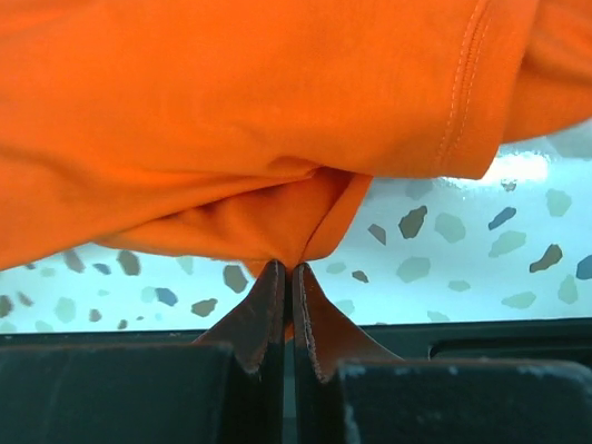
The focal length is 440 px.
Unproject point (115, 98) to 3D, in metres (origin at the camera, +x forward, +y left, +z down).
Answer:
(0.200, 0.083, -0.057)

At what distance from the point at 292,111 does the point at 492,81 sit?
78 mm

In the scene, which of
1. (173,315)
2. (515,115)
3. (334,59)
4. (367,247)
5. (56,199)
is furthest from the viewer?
(173,315)

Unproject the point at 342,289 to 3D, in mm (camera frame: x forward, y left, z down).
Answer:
(260, -27, 40)

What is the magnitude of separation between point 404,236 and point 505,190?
0.057 meters

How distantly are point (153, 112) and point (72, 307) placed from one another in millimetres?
174

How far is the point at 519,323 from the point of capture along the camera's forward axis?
0.811 ft

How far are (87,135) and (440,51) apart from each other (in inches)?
6.32

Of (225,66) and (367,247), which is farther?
(367,247)

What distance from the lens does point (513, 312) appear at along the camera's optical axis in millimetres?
247

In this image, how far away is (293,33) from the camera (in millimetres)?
173

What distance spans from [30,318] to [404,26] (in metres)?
0.306

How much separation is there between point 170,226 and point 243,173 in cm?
4.8

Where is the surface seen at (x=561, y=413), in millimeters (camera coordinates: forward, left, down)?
(31, -19, 13)

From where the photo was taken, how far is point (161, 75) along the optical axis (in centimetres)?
19.2

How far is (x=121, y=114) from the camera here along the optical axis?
20.0 cm

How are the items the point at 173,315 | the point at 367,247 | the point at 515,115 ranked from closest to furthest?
the point at 515,115, the point at 367,247, the point at 173,315

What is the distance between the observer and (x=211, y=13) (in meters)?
0.184

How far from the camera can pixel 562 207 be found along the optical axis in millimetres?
225

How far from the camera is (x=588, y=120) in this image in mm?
203

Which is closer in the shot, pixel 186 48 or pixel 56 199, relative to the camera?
pixel 186 48

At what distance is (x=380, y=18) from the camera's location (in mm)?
168

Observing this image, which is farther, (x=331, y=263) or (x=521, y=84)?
(x=331, y=263)
